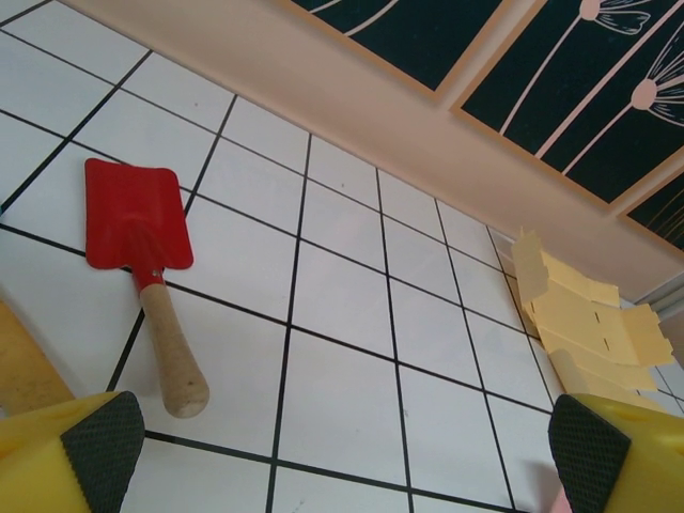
Q1. From the jaws, how far left or right is the little red toy shovel at (136, 230)? Report lengths in millimetres. Leave out the unit. Positive means right.
A1. -143

Q2. How far must I push the gripper forward so the fingertips line up with the little red toy shovel at (136, 230)? Report lengths in millimetres. Leave out the unit.
A2. 199

